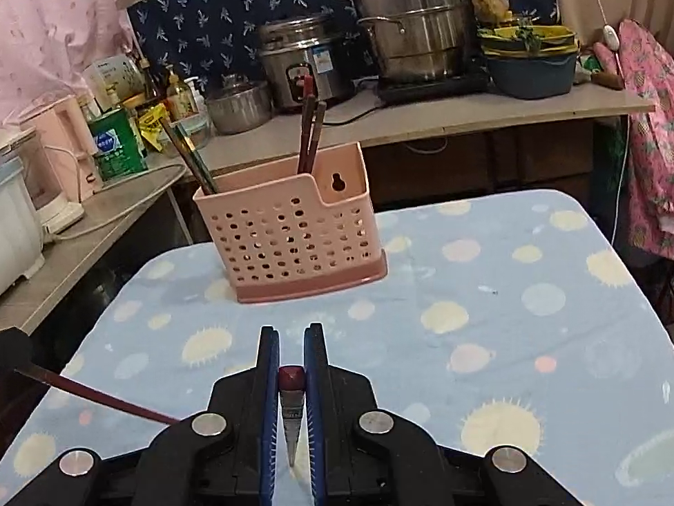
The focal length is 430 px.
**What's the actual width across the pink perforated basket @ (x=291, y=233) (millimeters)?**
179 millimeters

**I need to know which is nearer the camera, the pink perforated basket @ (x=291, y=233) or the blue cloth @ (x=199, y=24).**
the pink perforated basket

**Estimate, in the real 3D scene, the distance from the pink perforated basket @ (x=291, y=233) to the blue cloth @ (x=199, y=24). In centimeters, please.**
118 centimeters

